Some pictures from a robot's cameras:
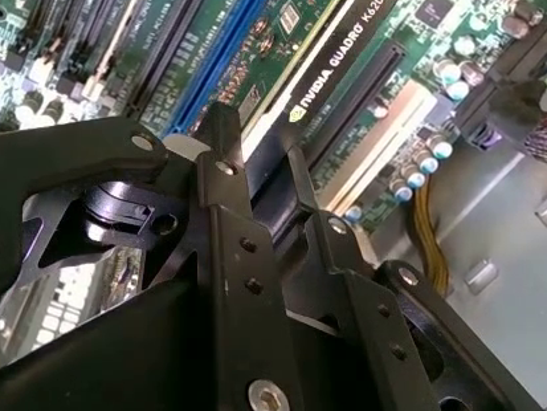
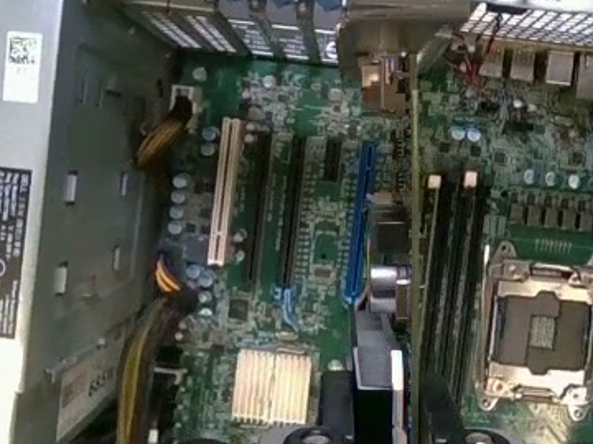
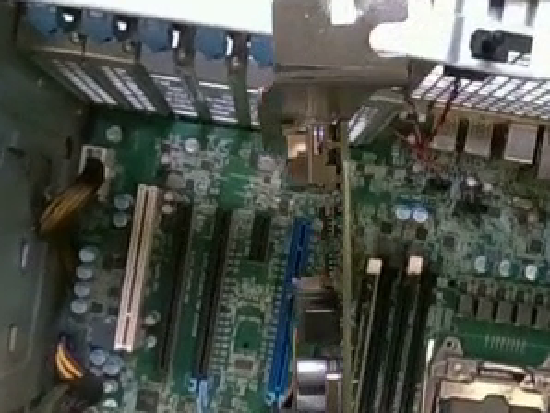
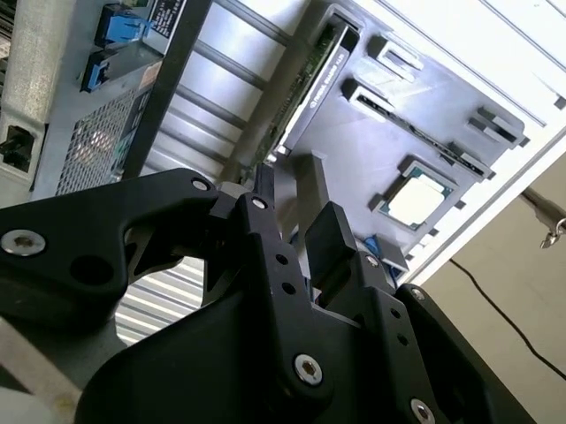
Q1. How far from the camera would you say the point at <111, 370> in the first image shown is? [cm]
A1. around 6.5 cm

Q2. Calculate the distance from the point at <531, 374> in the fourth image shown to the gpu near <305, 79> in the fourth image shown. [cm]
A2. around 235.7 cm

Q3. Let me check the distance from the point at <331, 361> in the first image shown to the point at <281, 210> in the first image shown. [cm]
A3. around 5.7 cm

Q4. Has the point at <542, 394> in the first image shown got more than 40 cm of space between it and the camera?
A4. no

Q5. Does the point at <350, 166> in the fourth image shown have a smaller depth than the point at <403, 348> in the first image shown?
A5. no

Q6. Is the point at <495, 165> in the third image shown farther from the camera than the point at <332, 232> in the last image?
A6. yes

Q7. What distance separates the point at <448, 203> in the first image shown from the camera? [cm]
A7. around 24.3 cm

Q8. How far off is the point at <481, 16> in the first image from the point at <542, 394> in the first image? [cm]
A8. around 14.0 cm

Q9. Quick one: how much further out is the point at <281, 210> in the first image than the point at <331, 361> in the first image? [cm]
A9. around 5.1 cm

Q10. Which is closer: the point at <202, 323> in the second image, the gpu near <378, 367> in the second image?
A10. the gpu near <378, 367> in the second image

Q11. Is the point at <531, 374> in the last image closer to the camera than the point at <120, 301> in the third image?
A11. no

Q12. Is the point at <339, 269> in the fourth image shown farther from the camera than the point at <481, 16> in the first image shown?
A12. no

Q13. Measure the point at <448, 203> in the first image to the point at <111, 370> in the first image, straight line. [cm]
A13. around 20.4 cm

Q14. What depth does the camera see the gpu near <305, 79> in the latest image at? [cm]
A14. around 22.8 cm

